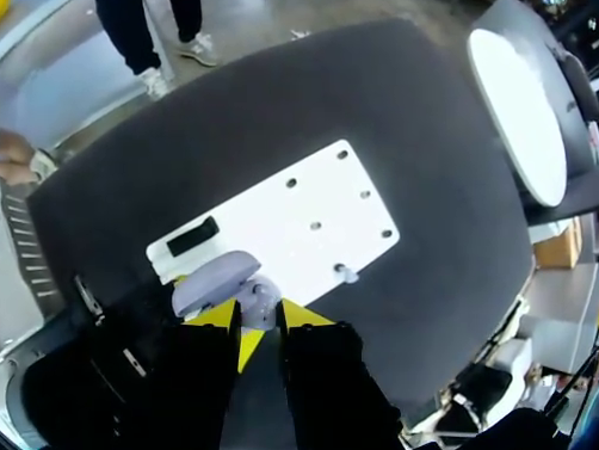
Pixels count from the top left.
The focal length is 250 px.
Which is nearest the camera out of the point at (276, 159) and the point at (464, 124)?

The point at (276, 159).

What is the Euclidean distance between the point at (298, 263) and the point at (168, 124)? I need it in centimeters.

24.6cm.

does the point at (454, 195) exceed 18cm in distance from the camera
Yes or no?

Yes.

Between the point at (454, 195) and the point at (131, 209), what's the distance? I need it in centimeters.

47.2cm.

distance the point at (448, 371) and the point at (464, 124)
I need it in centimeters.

44.6cm.

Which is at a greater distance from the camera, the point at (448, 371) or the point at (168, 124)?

The point at (448, 371).

